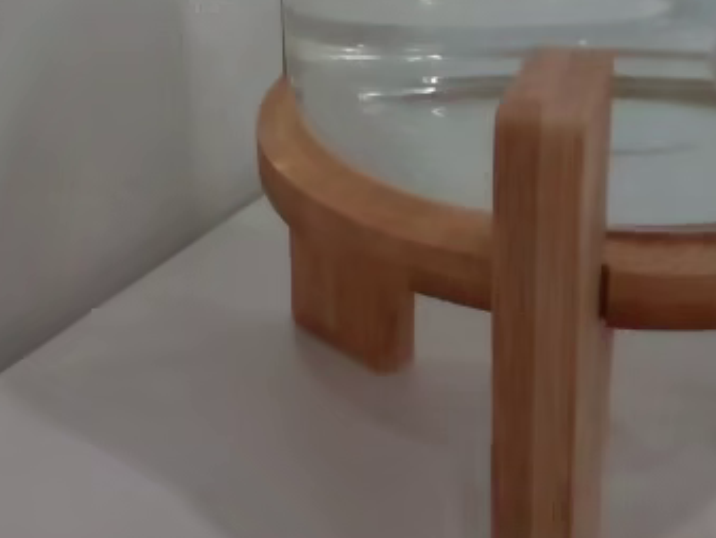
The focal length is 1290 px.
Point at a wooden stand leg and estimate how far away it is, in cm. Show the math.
Location: (351, 298)
Opposite edges: (293, 285), (413, 328)
Apparent size = sqrt((413 - 293)^2 + (328 - 285)^2) = 127 px
Actual size ≈ 3.9 cm
Distance from the camera = focal length * actual size / apparent size = 1290 * 3.9 / 127 = 39.6 cm
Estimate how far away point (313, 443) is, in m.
0.346
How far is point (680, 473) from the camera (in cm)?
32.8
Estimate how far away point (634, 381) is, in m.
0.363
